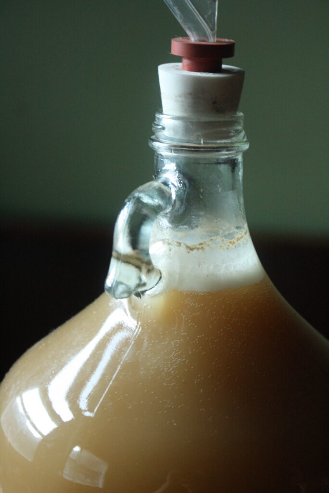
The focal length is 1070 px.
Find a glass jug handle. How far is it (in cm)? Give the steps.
Pixel: (138, 235)
Endpoints: (117, 298), (164, 173)
Size in the image = sqrt((164 - 117)**2 + (298 - 173)**2) = 134 px
Real size ~ 5.2 cm
Depth = focal length * real size / size in the image = 1070 * 5.2 / 134 = 41.5 cm
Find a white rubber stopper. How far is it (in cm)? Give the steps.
Pixel: (199, 90)
Endpoints: (160, 89), (241, 91)
Size in the image = sqrt((241 - 160)**2 + (91 - 89)**2) = 81 px
Real size ~ 3.2 cm
Depth = focal length * real size / size in the image = 1070 * 3.2 / 81 = 42.3 cm
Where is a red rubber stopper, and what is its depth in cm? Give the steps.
Pixel: (202, 54)
Endpoints: (171, 52), (233, 55)
Size in the image = sqrt((233 - 171)**2 + (55 - 52)**2) = 62 px
Real size ~ 2.4 cm
Depth = focal length * real size / size in the image = 1070 * 2.4 / 62 = 41.4 cm
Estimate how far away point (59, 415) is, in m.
0.419
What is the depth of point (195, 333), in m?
0.420
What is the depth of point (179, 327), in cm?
42.2
